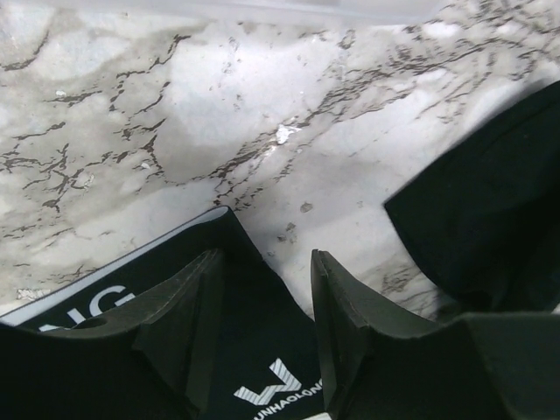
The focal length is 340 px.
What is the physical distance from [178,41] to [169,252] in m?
0.08

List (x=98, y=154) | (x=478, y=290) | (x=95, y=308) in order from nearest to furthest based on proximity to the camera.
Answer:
(x=98, y=154) → (x=95, y=308) → (x=478, y=290)

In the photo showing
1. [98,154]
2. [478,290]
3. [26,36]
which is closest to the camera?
[26,36]

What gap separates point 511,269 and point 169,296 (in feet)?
0.62

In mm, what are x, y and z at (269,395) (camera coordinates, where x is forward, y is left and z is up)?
(207, 8, -110)

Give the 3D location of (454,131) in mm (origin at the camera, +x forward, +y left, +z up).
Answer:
(169, -85, 41)

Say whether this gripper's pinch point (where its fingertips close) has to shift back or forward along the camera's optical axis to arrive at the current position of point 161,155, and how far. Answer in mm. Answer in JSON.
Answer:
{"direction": "back", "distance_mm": 18}

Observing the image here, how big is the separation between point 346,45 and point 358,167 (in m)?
0.05

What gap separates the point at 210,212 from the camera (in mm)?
148

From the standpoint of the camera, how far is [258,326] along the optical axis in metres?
0.18

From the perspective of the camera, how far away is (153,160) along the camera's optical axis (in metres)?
0.13

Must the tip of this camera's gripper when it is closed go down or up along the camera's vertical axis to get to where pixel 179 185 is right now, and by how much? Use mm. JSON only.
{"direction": "up", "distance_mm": 31}

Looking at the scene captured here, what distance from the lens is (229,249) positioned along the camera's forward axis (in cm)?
15.6

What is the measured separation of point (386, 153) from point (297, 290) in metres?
0.08

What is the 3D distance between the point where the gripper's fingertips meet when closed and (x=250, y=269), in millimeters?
19

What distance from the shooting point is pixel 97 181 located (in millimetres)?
128

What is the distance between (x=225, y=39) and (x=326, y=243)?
10.4cm

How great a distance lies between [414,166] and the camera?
6.74 inches

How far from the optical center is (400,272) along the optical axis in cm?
20.3

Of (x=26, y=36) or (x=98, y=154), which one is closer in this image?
(x=26, y=36)

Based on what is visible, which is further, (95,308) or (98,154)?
(95,308)

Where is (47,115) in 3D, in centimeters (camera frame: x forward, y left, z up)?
(11.4, 7.9, 3.3)

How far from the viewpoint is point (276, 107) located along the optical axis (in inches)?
5.39

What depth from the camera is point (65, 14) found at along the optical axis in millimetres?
104

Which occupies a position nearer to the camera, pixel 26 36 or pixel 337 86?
pixel 26 36

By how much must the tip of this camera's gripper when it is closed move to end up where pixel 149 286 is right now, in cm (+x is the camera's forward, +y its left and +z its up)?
(0.3, 5.3, -1.3)

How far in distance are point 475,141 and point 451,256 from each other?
0.07 metres
